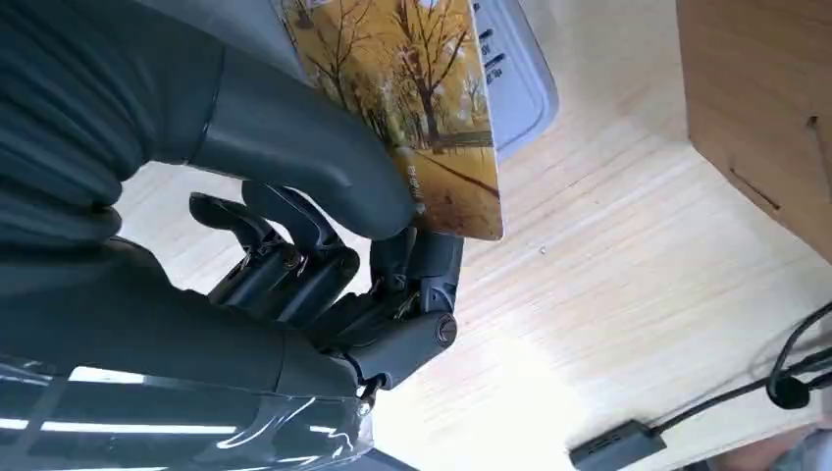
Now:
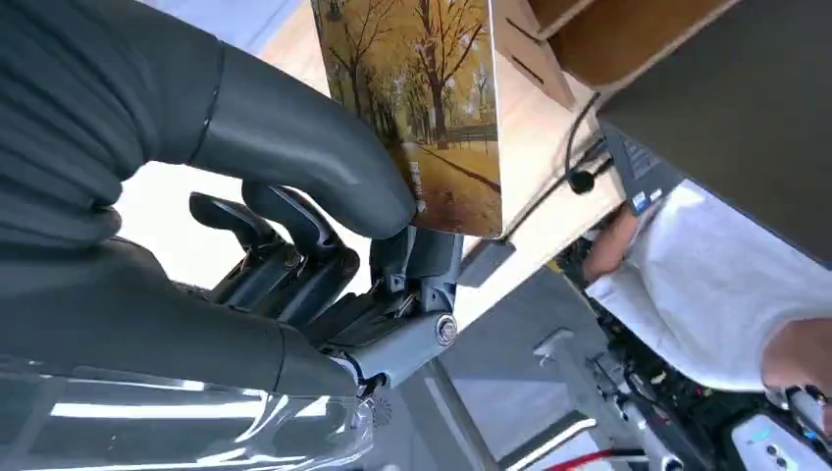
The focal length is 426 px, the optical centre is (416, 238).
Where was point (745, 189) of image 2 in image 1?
out of view
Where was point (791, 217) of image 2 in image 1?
out of view
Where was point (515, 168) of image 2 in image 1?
[701, 354]
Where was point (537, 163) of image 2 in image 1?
[731, 354]
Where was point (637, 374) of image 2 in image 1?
out of view
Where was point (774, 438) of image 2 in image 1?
out of view
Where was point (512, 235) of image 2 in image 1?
[665, 426]
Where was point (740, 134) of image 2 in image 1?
out of view
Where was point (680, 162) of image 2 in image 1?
out of view
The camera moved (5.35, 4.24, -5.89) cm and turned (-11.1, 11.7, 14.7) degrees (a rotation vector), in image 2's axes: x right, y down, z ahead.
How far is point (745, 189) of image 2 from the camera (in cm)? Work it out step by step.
Match in image 1: out of view, so can't triangulate
Depth by eye: about 27.0 cm
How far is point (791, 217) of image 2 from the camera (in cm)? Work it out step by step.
Match in image 1: out of view, so can't triangulate
Depth by eye: about 24.6 cm
